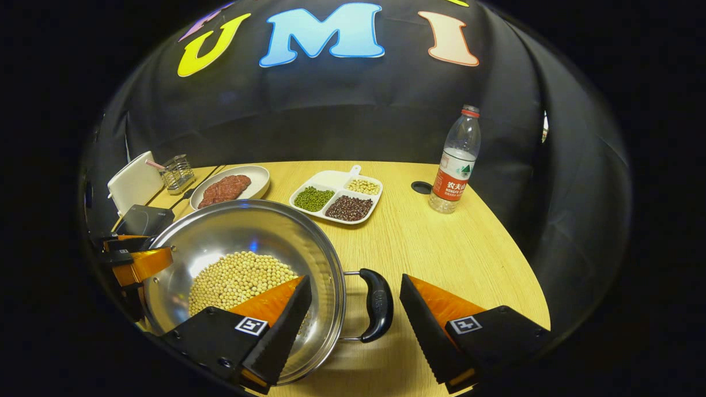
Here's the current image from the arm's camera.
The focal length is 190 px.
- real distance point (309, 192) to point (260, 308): 30 cm.
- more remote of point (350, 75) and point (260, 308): Point (350, 75).
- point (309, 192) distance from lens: 37 cm.
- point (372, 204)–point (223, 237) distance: 27 cm.
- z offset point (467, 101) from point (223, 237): 19 cm.
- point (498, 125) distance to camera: 44 cm.
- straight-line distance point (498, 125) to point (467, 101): 15 cm.
